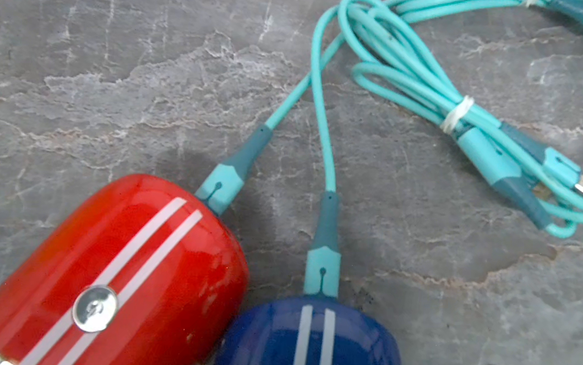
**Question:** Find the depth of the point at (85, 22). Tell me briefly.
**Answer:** In this image, the depth of the point at (85, 22) is roughly 0.160 metres.

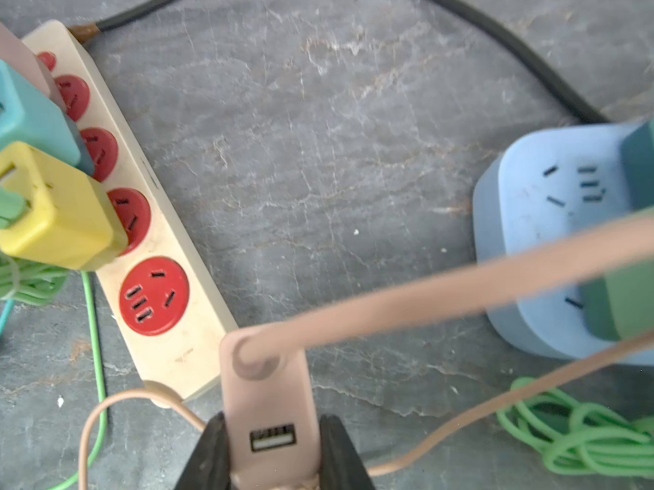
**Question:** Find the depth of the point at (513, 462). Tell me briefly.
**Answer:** In this image, the depth of the point at (513, 462) is roughly 0.157 metres.

